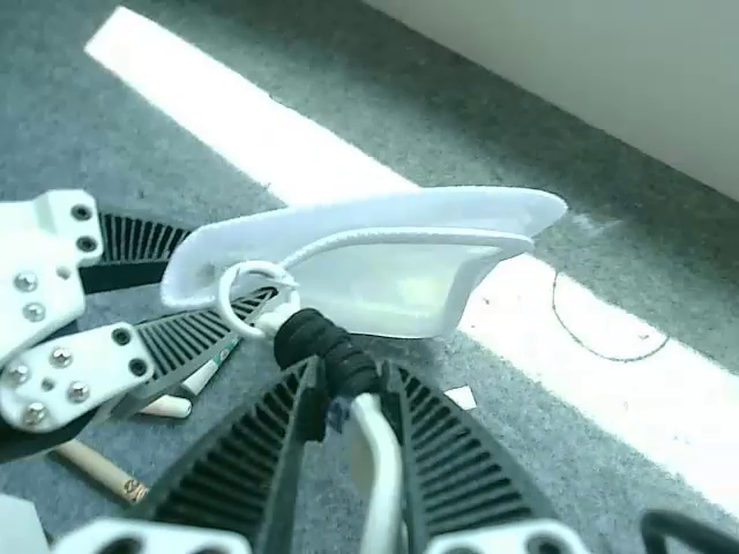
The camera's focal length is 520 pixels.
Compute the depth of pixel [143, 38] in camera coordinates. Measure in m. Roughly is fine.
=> 0.50 m
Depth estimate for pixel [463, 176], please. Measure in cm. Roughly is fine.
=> 45 cm
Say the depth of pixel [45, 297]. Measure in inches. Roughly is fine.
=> 6 in
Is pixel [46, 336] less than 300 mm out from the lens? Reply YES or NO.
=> YES
